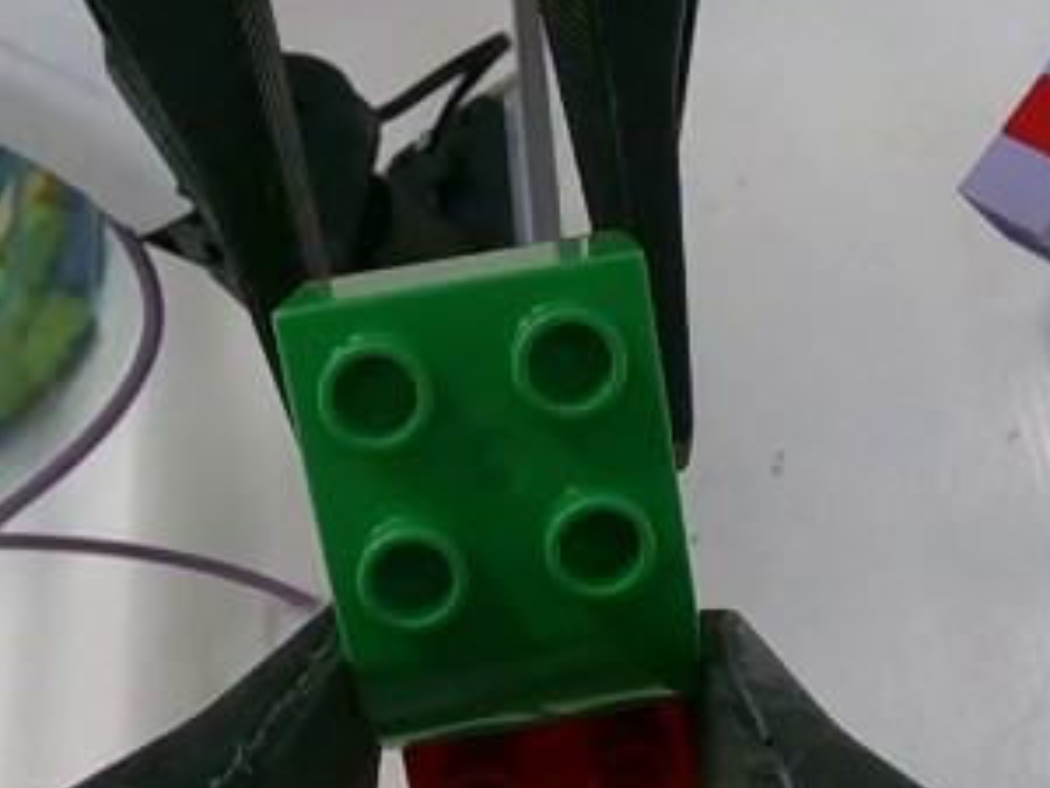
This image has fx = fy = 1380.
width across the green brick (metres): 0.03
